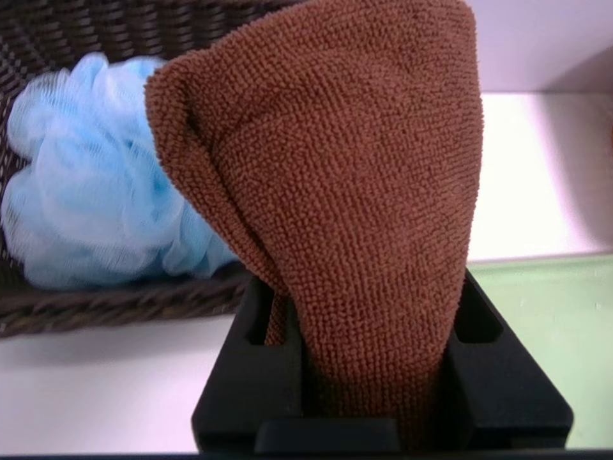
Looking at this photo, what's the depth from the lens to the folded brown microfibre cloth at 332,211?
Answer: around 70mm
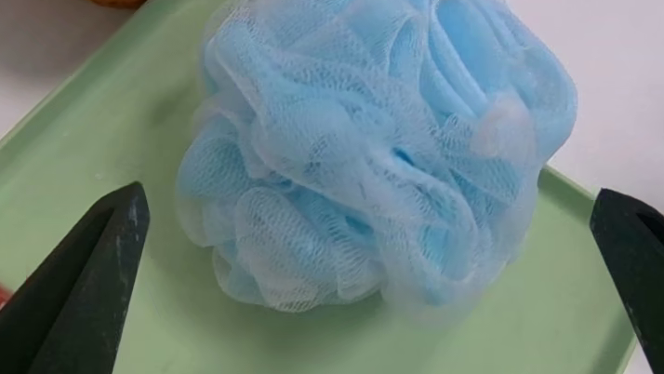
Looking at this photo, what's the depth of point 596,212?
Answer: around 122mm
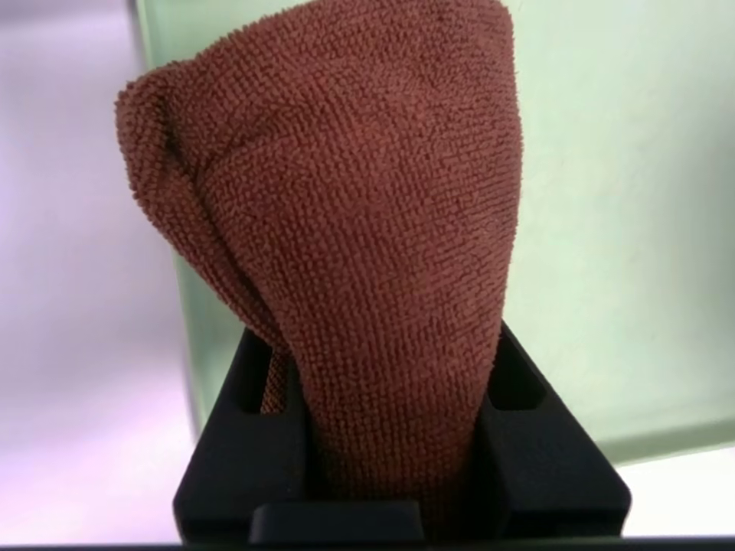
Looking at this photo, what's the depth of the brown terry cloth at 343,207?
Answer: around 70mm
